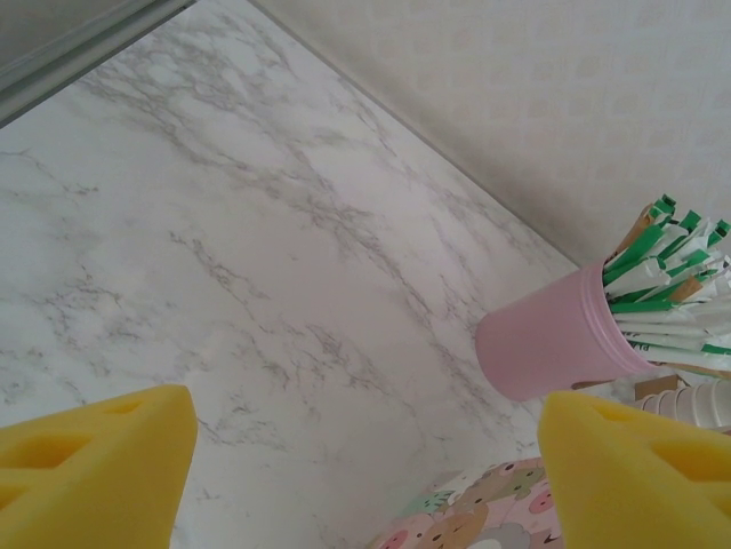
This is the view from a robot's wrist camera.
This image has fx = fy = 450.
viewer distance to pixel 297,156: 48 cm.
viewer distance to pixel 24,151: 34 cm.
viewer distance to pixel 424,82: 58 cm.
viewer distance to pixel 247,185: 43 cm.
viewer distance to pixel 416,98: 60 cm.
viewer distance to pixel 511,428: 47 cm.
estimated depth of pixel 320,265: 43 cm.
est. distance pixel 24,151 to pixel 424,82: 44 cm.
